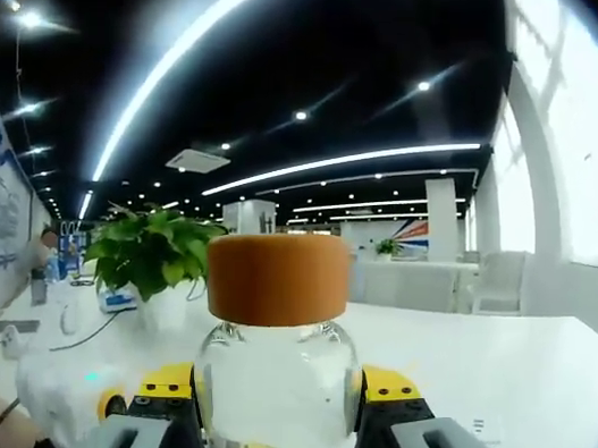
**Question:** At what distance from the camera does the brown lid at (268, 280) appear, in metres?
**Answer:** 0.073 m.

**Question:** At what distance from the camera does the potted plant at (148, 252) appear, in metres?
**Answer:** 0.456 m.

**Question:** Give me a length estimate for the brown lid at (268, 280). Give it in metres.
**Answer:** 0.050 m.

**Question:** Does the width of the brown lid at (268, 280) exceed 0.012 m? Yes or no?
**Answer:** Yes.

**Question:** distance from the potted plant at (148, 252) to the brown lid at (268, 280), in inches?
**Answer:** 18.6 in.

